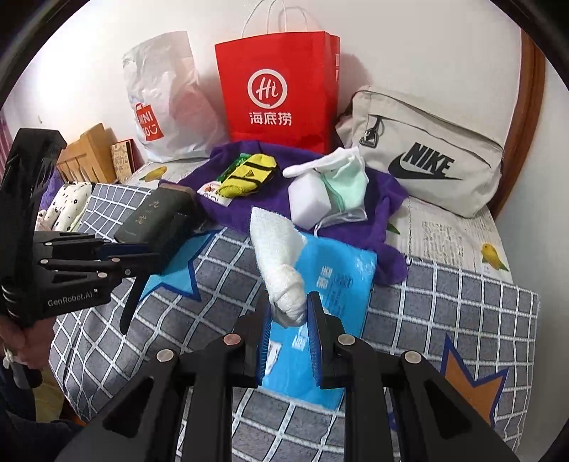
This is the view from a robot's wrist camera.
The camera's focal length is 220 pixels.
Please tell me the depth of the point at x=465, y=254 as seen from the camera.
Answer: 10.5 inches.
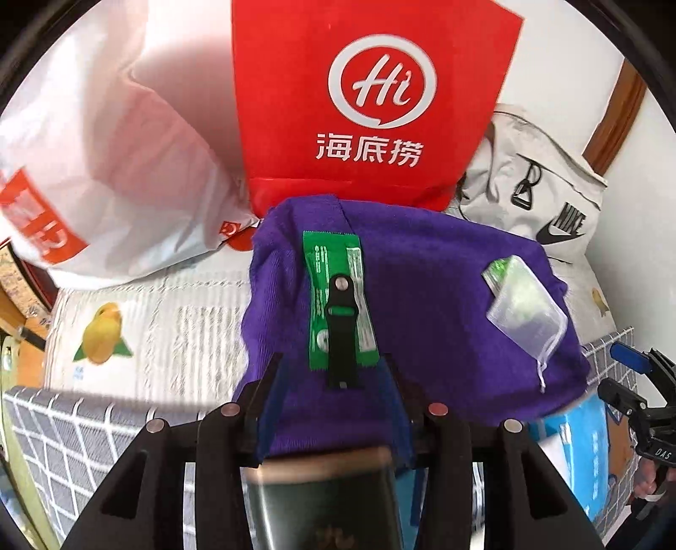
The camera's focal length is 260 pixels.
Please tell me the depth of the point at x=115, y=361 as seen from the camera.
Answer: 6.6 inches.
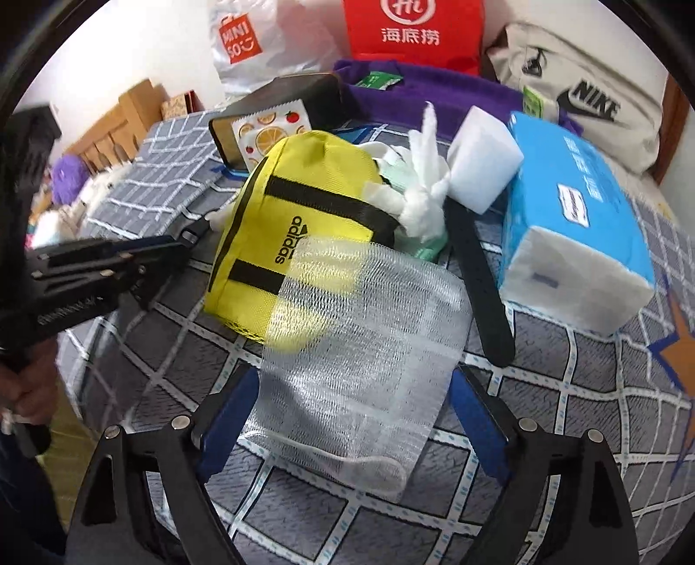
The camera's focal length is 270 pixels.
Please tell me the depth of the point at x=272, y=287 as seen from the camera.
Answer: 4.7 inches.
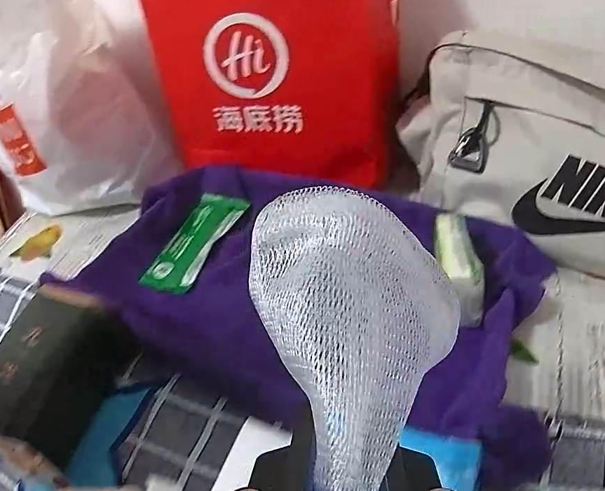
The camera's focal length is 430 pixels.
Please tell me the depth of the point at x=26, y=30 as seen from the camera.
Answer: 13.1 inches.
